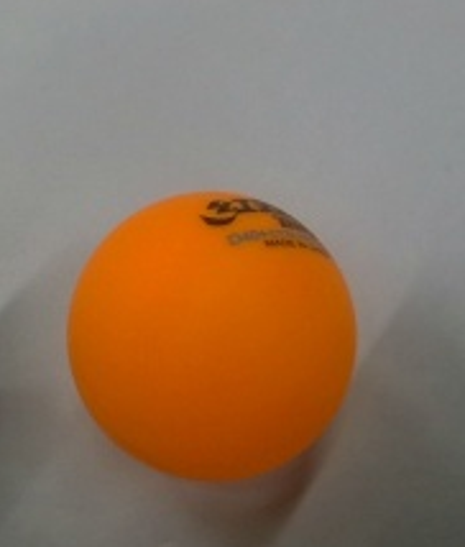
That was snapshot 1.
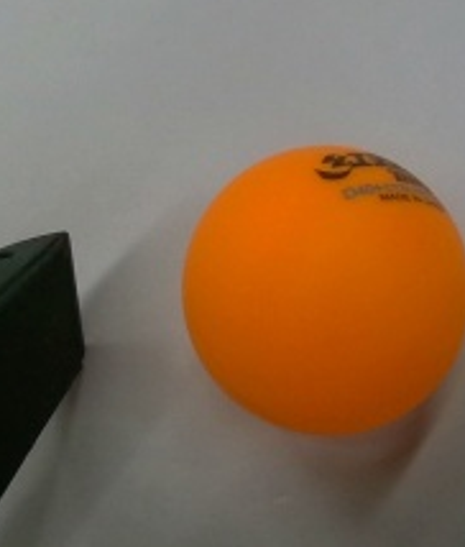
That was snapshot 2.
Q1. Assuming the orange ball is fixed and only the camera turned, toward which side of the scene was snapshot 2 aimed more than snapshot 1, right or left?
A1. Left.

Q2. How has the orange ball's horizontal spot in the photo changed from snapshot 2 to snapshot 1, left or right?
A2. Left.

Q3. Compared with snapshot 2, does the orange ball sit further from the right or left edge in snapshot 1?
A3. Right.

